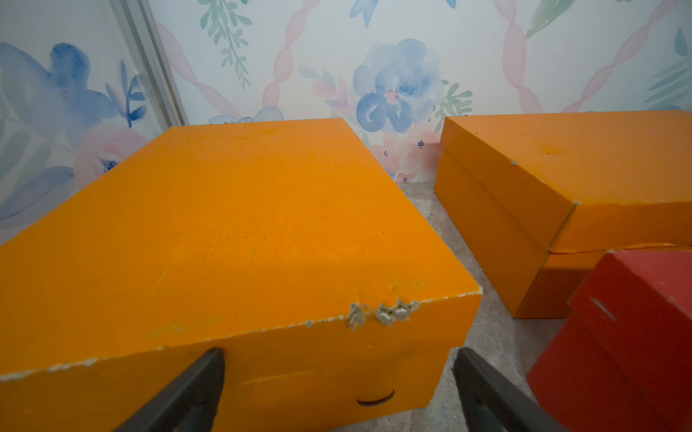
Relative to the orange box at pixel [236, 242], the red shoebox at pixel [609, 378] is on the right in the image.
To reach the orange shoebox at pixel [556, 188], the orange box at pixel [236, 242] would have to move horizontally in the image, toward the right.
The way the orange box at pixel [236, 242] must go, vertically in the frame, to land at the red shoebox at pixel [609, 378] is down.
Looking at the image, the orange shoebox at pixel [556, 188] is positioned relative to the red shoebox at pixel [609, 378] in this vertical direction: up.
